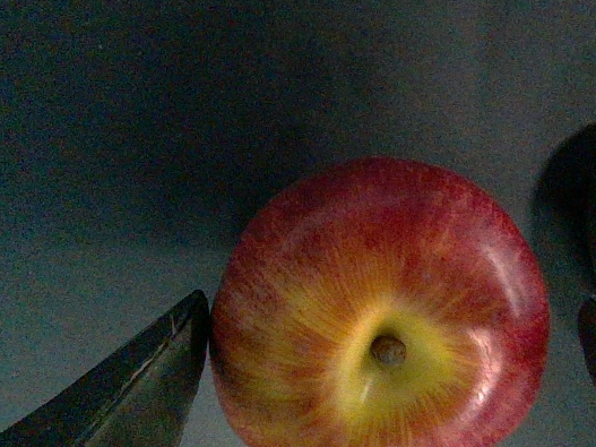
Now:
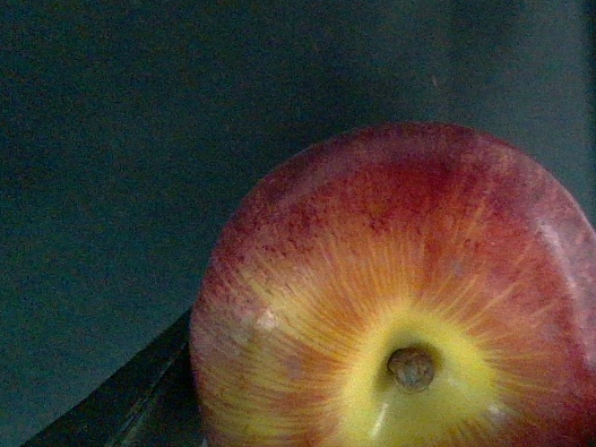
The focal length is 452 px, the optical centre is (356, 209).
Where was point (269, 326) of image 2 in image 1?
moved
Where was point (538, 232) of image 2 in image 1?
moved
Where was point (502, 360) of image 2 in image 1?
moved
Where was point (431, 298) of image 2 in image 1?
moved
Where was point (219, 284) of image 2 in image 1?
on the gripper
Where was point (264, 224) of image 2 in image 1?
moved
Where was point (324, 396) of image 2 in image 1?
moved
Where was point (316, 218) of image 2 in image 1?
moved
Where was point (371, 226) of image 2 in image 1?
moved
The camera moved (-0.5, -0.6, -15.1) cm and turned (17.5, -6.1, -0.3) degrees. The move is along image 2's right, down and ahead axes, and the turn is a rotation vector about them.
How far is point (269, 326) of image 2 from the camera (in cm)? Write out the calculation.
Same point in image 1: it moved, so can't triangulate
Depth ≈ 6.3 cm
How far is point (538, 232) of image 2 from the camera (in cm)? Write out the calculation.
Same point in image 1: it moved, so can't triangulate
Depth ≈ 6.4 cm
